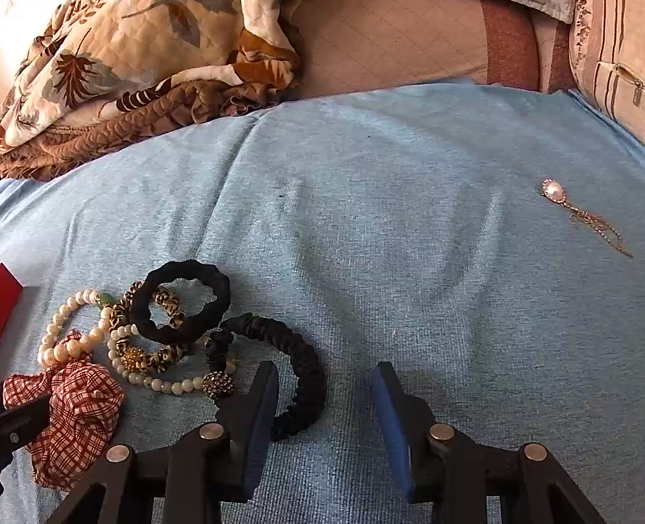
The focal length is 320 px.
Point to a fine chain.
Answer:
[584, 219]

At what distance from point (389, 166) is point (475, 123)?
119 mm

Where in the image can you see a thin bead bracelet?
(163, 383)

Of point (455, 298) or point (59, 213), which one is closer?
point (455, 298)

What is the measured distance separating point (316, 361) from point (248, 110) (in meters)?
0.337

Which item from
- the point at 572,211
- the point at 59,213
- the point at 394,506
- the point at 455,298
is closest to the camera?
the point at 394,506

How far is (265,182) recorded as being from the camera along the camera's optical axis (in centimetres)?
22.7

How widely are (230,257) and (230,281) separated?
0.018 metres

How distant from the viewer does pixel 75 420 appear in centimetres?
10.0

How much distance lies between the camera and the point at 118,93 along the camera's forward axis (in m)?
0.318

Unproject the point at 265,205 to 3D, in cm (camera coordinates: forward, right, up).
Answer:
(20.7, -3.7, 3.7)

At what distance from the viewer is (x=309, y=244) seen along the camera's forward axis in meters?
0.176

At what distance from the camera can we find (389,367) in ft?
0.359

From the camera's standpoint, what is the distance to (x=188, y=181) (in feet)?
0.822

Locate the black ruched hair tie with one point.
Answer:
(298,370)

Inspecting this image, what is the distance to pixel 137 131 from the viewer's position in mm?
367

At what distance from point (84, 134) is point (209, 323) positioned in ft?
1.409

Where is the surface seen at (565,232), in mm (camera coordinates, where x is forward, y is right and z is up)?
(154, 149, 21)

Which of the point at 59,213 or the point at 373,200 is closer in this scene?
the point at 373,200

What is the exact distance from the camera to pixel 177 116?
0.365 m
